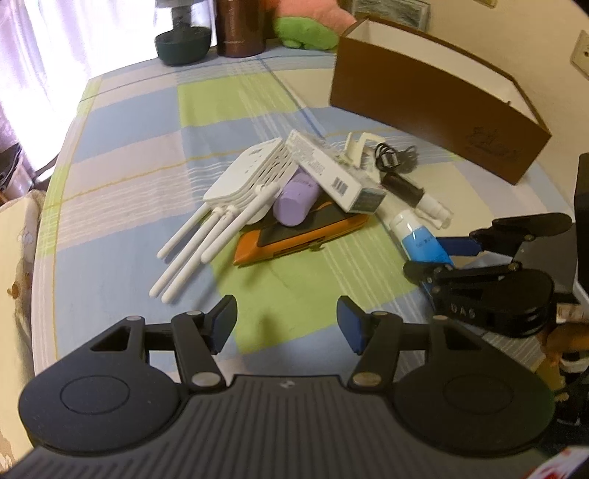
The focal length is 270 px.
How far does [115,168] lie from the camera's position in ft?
0.949

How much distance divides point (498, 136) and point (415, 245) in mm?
245

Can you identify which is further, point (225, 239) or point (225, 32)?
point (225, 32)

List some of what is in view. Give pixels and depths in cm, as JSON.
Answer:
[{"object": "orange utility knife", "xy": [298, 237], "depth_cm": 23.7}, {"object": "white router", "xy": [242, 181], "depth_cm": 21.6}, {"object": "white carton", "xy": [333, 172], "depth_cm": 23.9}, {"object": "dark jar", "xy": [182, 40], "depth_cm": 40.4}, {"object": "plush toy", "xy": [313, 29], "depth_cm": 45.2}, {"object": "purple cylinder", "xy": [296, 200], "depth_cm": 22.0}]

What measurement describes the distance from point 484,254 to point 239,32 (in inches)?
22.12

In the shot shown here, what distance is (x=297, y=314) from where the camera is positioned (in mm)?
216

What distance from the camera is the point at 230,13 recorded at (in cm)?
39.4

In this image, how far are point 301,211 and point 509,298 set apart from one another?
0.551 feet

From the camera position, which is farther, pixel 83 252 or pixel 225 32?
pixel 225 32

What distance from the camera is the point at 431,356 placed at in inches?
2.59

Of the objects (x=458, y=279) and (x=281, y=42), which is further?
(x=281, y=42)

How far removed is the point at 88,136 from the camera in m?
0.323

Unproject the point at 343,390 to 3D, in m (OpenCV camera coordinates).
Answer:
(0.013, 0.037, 0.057)

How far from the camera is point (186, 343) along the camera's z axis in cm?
7.7

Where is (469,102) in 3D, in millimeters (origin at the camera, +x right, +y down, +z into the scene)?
(241, -176, 274)

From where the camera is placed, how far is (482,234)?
193 mm

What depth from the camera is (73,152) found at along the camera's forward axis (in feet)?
0.994

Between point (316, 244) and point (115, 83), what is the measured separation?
522mm
